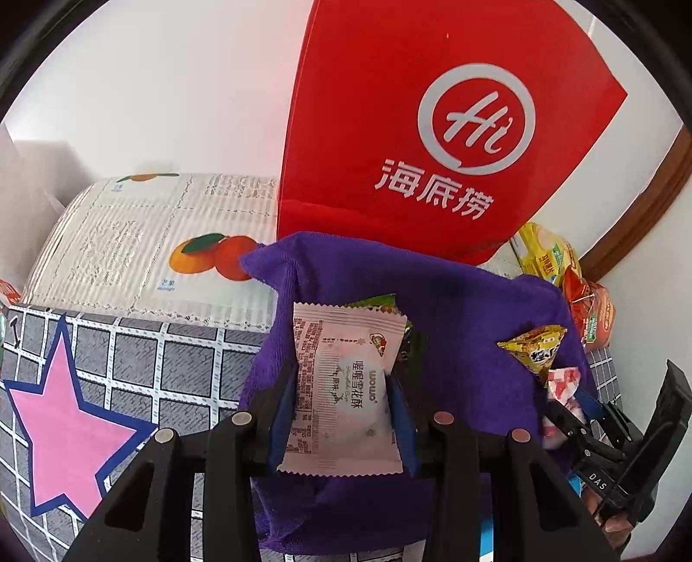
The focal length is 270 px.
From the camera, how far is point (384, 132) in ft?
0.446

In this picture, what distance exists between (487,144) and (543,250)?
241 millimetres

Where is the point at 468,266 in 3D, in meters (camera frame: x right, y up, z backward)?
(0.116, 0.030, -0.222)

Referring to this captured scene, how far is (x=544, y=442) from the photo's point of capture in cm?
18.1

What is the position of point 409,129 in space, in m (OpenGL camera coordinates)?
(0.041, 0.103, -0.132)

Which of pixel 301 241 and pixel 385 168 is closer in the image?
pixel 385 168

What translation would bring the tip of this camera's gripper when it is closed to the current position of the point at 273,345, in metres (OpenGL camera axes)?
(-0.038, 0.009, -0.014)

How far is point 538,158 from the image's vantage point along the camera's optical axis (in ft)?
0.440

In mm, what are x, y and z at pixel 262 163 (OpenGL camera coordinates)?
(-87, 152, -258)

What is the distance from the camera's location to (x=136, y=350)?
14.2 centimetres

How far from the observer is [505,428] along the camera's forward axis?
184 mm

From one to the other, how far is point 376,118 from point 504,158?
0.094 m

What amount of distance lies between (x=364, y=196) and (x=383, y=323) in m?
0.108

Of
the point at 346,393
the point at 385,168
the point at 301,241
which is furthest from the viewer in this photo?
the point at 301,241

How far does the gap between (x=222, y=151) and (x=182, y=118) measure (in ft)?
0.208

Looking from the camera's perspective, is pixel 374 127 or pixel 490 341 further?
pixel 490 341

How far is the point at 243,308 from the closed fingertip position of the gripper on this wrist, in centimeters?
9.6

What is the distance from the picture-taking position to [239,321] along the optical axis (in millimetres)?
180

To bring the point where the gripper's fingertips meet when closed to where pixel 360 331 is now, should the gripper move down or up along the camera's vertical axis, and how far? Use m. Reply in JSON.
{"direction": "up", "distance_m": 0.021}

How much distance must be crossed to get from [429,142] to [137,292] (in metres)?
0.239

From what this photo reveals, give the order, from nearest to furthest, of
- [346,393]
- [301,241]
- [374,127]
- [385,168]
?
[346,393]
[374,127]
[385,168]
[301,241]

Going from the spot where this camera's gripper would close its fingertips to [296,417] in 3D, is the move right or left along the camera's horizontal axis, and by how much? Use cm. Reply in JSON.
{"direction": "left", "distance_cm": 1.9}

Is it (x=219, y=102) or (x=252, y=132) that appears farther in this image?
(x=252, y=132)

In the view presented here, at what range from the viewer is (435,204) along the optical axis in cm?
18.6

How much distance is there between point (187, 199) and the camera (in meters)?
0.226

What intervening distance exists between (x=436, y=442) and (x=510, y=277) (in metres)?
0.313

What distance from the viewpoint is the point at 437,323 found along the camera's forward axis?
218 mm
